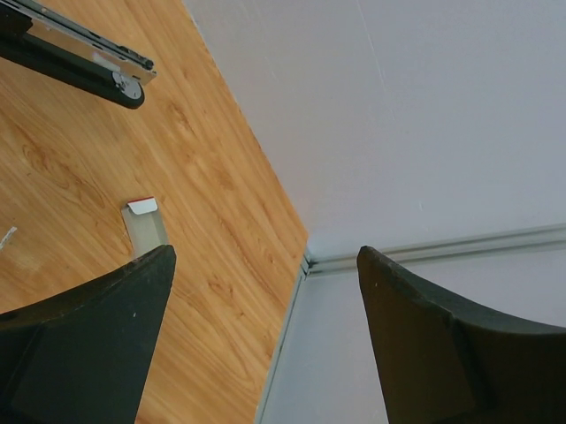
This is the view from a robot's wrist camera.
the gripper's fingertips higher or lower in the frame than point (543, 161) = lower
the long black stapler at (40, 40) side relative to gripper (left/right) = left
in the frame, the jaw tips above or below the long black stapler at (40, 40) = below
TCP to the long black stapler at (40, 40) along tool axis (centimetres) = 14.5
